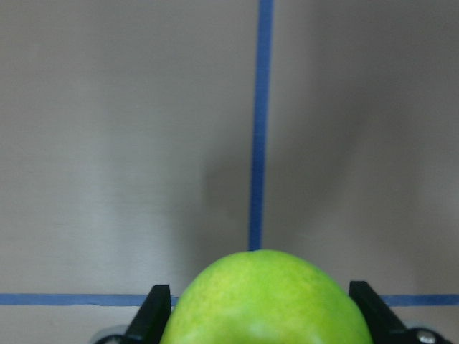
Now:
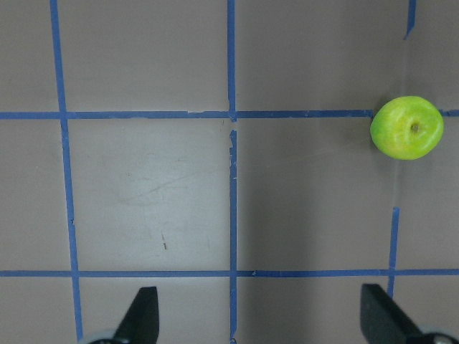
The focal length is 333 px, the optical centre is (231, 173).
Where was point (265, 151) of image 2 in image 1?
out of view
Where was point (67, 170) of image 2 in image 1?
out of view
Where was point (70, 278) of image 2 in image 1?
out of view
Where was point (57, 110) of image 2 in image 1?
out of view
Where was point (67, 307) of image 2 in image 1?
out of view
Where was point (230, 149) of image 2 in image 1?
out of view
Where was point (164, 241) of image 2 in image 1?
out of view
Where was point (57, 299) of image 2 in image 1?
out of view
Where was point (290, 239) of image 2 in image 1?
out of view
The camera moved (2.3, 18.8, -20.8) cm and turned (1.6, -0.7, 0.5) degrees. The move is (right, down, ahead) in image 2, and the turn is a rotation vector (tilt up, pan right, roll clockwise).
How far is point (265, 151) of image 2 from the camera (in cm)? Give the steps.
In image 1: out of view, so can't triangulate
Depth: about 47.4 cm
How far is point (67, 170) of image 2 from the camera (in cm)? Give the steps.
In image 1: out of view, so can't triangulate
Depth: about 47.9 cm
